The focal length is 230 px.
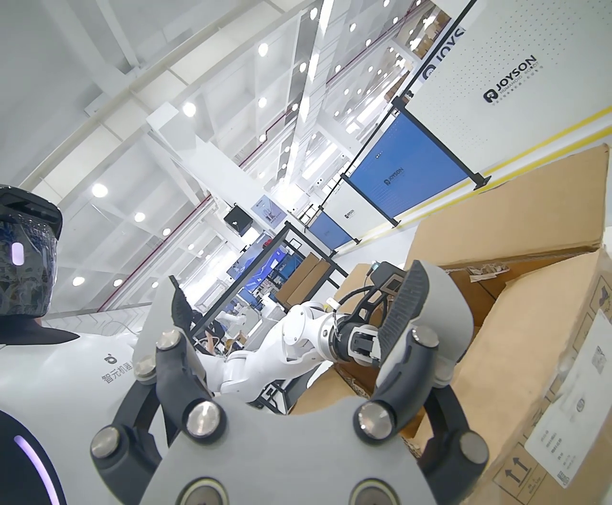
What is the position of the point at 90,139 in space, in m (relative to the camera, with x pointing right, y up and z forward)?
(-3.196, 1.854, 3.406)

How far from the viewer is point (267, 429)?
6.3cm

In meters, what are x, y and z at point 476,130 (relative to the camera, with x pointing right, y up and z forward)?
(1.514, 1.084, 1.840)

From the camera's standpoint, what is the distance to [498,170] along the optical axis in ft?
6.44

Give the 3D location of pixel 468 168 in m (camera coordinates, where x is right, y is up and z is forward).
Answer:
(1.658, 0.869, 2.154)

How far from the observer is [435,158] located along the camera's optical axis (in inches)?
89.64

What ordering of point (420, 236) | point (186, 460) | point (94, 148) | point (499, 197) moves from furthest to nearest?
point (94, 148)
point (420, 236)
point (499, 197)
point (186, 460)

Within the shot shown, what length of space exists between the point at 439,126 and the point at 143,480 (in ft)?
8.79

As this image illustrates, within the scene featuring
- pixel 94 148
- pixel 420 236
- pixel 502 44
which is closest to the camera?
pixel 420 236

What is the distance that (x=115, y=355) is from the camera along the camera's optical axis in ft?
1.21

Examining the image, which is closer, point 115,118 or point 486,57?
point 486,57

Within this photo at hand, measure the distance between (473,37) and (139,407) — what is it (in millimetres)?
2362

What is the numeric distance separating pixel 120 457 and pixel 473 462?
0.10 m

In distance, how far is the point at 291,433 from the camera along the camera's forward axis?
63 millimetres

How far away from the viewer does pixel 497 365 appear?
203 millimetres

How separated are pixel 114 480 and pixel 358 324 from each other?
0.972 ft

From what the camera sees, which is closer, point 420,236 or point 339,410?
point 339,410

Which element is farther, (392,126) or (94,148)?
(94,148)

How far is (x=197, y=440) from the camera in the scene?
0.197 ft

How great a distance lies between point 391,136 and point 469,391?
271.9 cm

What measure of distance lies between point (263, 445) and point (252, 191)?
15.228 feet

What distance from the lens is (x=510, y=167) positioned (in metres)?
1.83

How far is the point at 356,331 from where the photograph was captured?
0.31 meters
